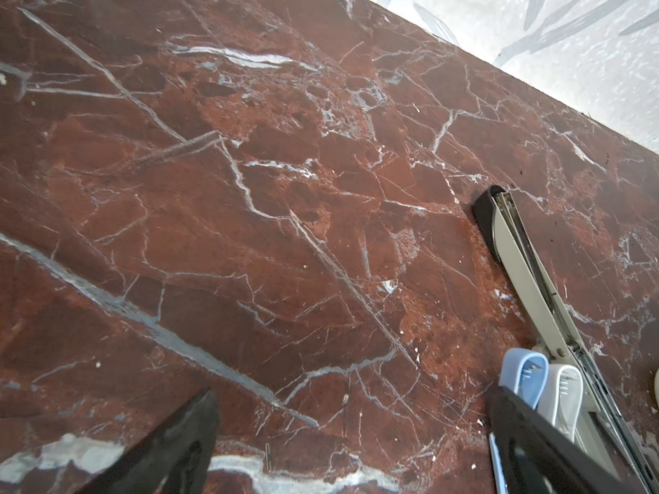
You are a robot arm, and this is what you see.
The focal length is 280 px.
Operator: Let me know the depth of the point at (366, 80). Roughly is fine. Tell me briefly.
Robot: The camera sees the point at (366, 80) at a depth of 29 cm.
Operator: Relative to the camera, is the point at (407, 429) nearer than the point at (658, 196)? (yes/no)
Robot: Yes
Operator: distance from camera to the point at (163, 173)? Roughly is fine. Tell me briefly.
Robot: The estimated depth of the point at (163, 173) from the camera is 20 cm.
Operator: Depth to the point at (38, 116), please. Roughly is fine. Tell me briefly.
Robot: The point at (38, 116) lies at roughly 19 cm from the camera.
